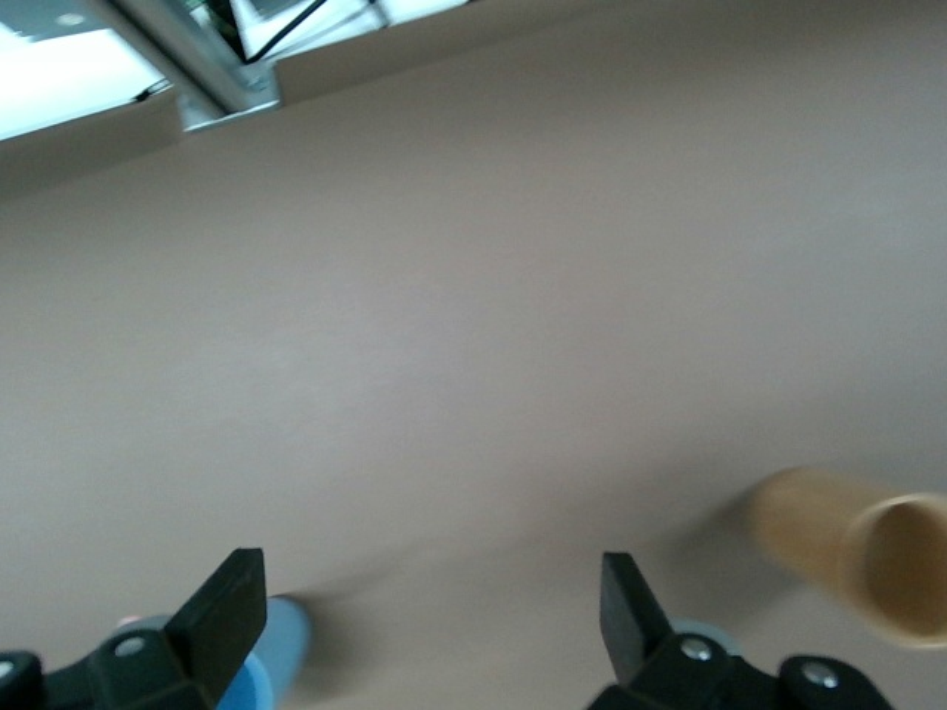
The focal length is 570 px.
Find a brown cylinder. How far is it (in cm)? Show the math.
Pixel: (796, 518)
Opposite edges: (842, 600), (868, 482)
Size in pixels = sqrt((868 - 842)^2 + (600 - 482)^2) = 121 px
True size ≈ 7.2 cm
Depth = focal length * true size / size in pixels = 570 * 7.2 / 121 = 33.9 cm
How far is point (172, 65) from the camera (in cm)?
39.4
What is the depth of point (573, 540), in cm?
44.3
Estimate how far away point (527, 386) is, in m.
0.451
